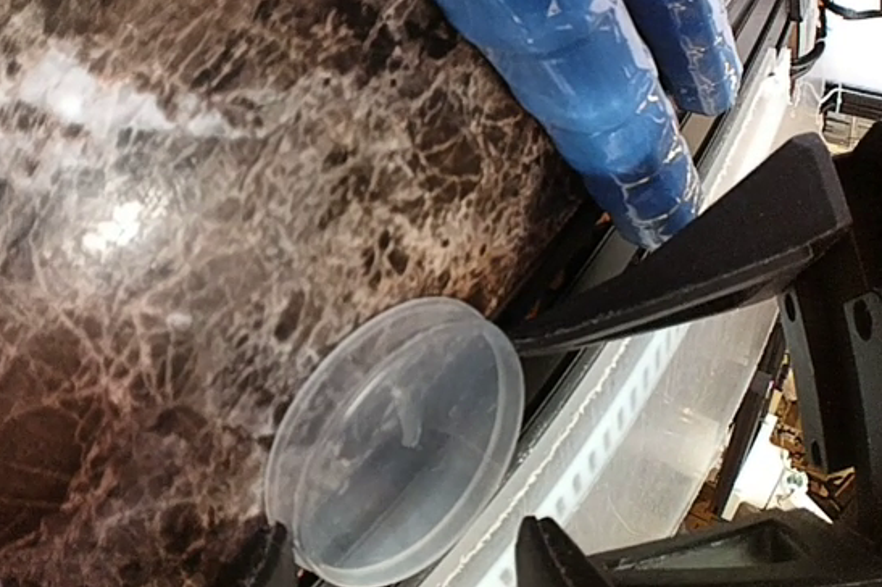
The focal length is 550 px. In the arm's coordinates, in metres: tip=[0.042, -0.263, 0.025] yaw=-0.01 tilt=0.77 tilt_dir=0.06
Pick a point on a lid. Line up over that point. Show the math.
Lid: at (395, 441)
Where the gripper would land: (357, 508)
Gap right in the image ≈ 0.011 m
Gap up in the image ≈ 0.011 m
Image right, in the arm's axes = (cos(yaw), sin(yaw)) = (cos(-0.01), sin(-0.01)) = (1.000, -0.010)
Image up, in the arm's axes = (-sin(yaw), cos(yaw)) = (0.010, 1.000)
Move = gap right * image right + gap up * image up = 0.011 * (1.000, -0.010) + 0.011 * (0.010, 1.000) = (0.011, 0.011) m
Goal = tip + move = (0.042, -0.263) + (0.011, 0.011) = (0.053, -0.252) m
Distance to move = sqrt(0.011^2 + 0.011^2) = 0.016 m
Lined up before the move (within 0.02 m)? 0.016 < 0.02, so yes
